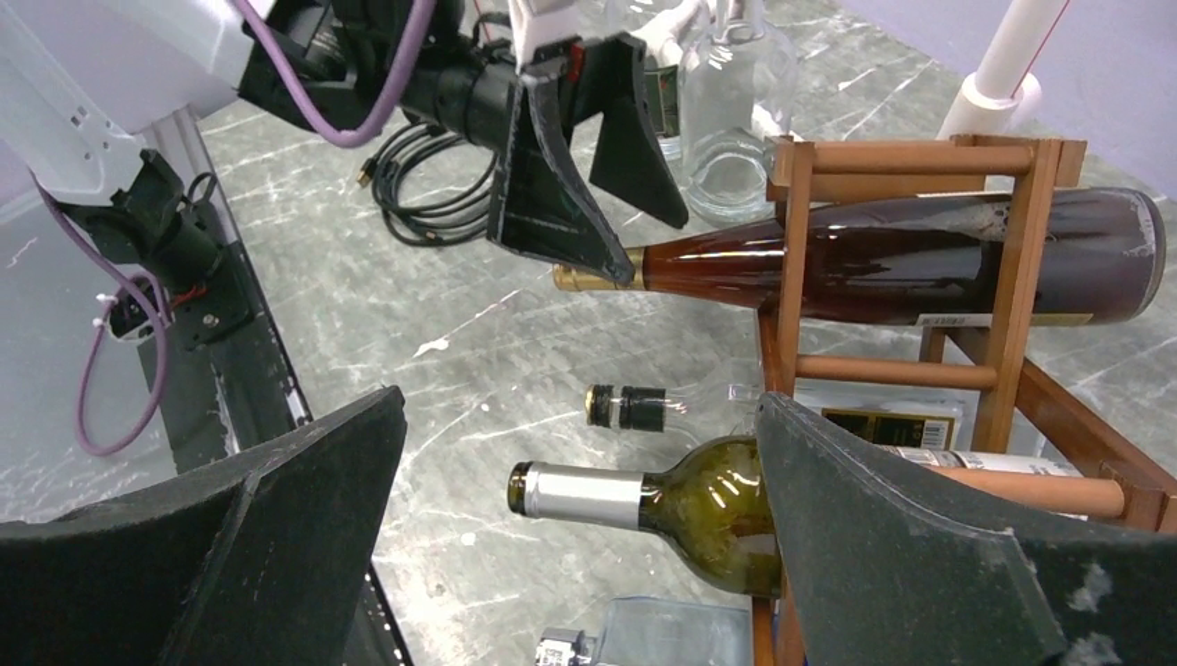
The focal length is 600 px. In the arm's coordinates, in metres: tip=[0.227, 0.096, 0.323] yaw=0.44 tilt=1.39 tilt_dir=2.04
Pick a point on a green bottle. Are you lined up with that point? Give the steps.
Green bottle: at (697, 505)
Where the gripper would land if lowered vertically: (642, 536)
Offset right in the picture ≈ 0.028 m
Offset up in the picture ≈ 0.009 m
Picture right, in the arm's axes = (cos(yaw), sin(yaw)) = (cos(0.44), sin(0.44)) = (0.905, 0.426)
Picture up, in the arm's axes = (-sin(yaw), cos(yaw)) = (-0.426, 0.905)
Move = offset right × picture right + offset up × picture up = 0.028 × (0.905, 0.426) + 0.009 × (-0.426, 0.905) = (0.022, 0.020) m
Target = tip + move = (0.227, 0.096) + (0.022, 0.020) = (0.249, 0.116) m
Length of the move = √(0.022² + 0.020²) = 0.030 m
Lined up (within 0.02 m)? 0.030 ≥ 0.02, so no
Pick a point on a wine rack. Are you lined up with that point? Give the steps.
Wine rack: at (840, 172)
Where the gripper would land if lowered vertically: (642, 536)
Offset right in the picture ≈ 0.107 m
Offset up in the picture ≈ 0.152 m
Picture right, in the arm's axes = (cos(yaw), sin(yaw)) = (cos(0.44), sin(0.44)) = (0.905, 0.426)
Picture up, in the arm's axes = (-sin(yaw), cos(yaw)) = (-0.426, 0.905)
Move = offset right × picture right + offset up × picture up = 0.107 × (0.905, 0.426) + 0.152 × (-0.426, 0.905) = (0.032, 0.183) m
Target = tip + move = (0.227, 0.096) + (0.032, 0.183) = (0.259, 0.279) m
Length of the move = √(0.032² + 0.183²) = 0.186 m
Lined up (within 0.02 m)? 0.186 ≥ 0.02, so no
